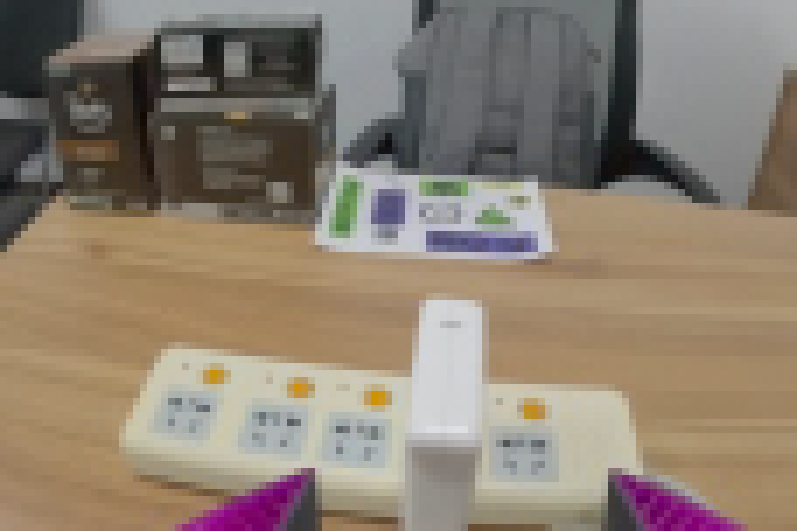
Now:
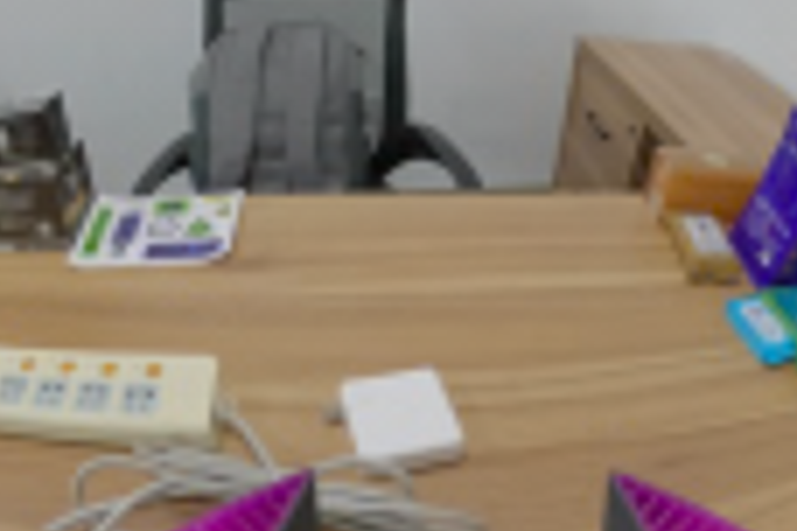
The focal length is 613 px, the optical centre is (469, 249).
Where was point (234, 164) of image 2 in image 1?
[459, 155]
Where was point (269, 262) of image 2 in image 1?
[601, 268]
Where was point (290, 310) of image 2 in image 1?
[654, 332]
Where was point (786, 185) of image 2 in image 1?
out of view
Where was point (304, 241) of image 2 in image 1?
[632, 248]
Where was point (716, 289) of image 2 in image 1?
out of view
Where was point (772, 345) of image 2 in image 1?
out of view
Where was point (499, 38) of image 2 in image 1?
[691, 62]
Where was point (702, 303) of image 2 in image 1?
out of view
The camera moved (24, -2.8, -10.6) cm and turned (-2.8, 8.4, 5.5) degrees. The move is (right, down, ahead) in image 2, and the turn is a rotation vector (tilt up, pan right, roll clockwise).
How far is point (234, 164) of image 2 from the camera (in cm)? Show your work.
Match in image 1: (459, 155)
Lens distortion: too large to triangulate
Depth by eye ≈ 99.8 cm
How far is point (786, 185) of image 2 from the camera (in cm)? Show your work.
Match in image 1: out of view, so can't triangulate
Depth by eye ≈ 62.5 cm
